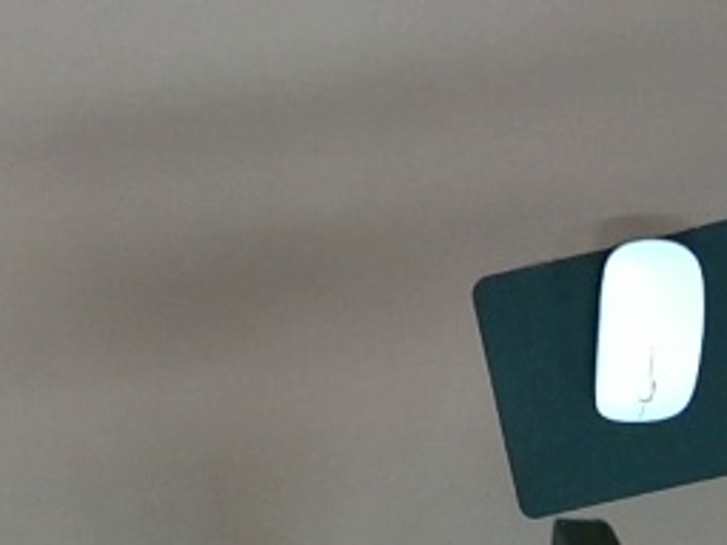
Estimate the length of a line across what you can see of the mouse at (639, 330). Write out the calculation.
Real size ~ 5.9 cm
Opposite edges: (597, 328), (702, 334)
Apparent size = sqrt((702 - 597)**2 + (334 - 328)**2) = 105 px
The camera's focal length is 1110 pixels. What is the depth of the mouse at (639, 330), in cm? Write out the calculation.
Distance from the camera = focal length * real size / apparent size = 1110 * 5.9 / 105 = 62.4 cm
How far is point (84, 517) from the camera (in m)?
0.661
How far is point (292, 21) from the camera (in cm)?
58.4
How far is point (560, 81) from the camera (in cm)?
59.4
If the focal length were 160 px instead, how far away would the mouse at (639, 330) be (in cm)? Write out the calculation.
Distance from the camera = focal length * real size / apparent size = 160 * 5.9 / 105 = 9.0 cm
